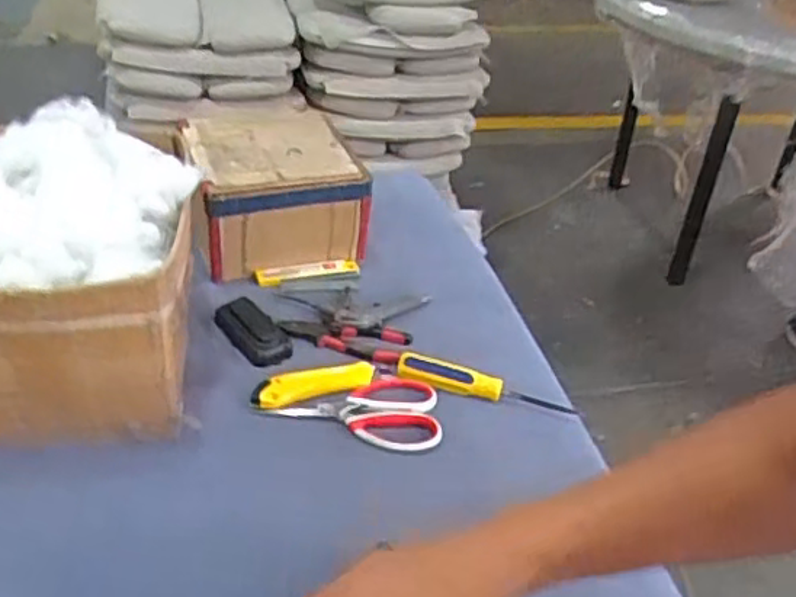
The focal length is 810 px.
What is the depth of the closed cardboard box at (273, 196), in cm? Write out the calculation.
Opposite edges: (193, 205), (371, 205)
True span across the line of sight ≈ 24.0 cm
Apparent span = 371 − 193 = 178 px
Depth = focal length × true span ÷ apparent span = 810 × 24.0 ÷ 178 = 109.2 cm
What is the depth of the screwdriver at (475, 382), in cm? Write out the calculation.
Opposite edges: (397, 361), (575, 412)
True span across the line of sight ≈ 20.0 cm
Apparent span = √((575 − 397)² + (412 − 361)²) = 185 px
Depth = focal length × true span ÷ apparent span = 810 × 20.0 ÷ 185 = 87.6 cm
